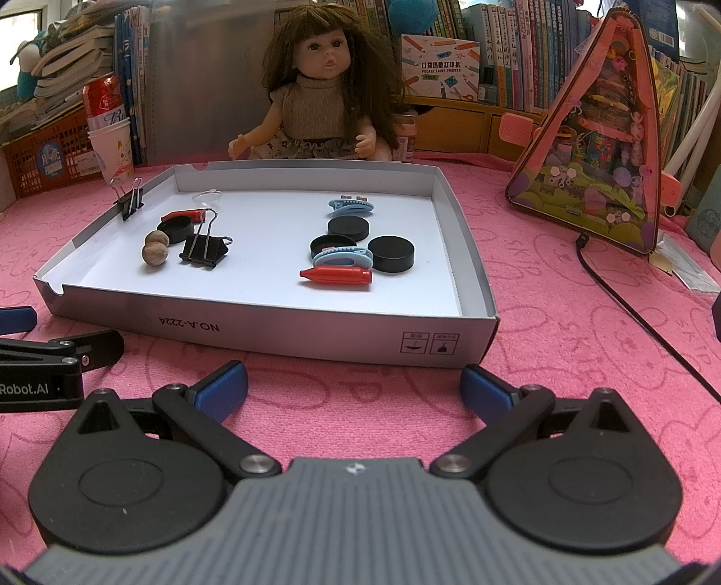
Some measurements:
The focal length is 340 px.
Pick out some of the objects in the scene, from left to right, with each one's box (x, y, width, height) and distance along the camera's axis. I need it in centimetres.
1. red can: [82, 73, 44, 57], 34.0 cm
2. white paper cup: [88, 118, 46, 66], 38.2 cm
3. black binder clip: [110, 177, 33, 44], 26.5 cm
4. black round disc: [156, 215, 38, 30], 25.3 cm
5. black binder clip: [179, 208, 54, 61], 22.7 cm
6. doll with brown hair: [228, 4, 176, 157], 35.8 cm
7. red crayon: [300, 266, 72, 19], 21.0 cm
8. black round disc: [310, 234, 46, 23], 24.6 cm
9. blue hair clip: [313, 246, 60, 24], 21.5 cm
10. black round disc: [328, 215, 42, 28], 26.3 cm
11. blue hair clip: [329, 196, 45, 21], 28.8 cm
12. black round disc: [368, 235, 47, 38], 22.7 cm
13. label printer box: [400, 35, 80, 67], 39.9 cm
14. pink triangular toy case: [500, 9, 180, 246], 26.4 cm

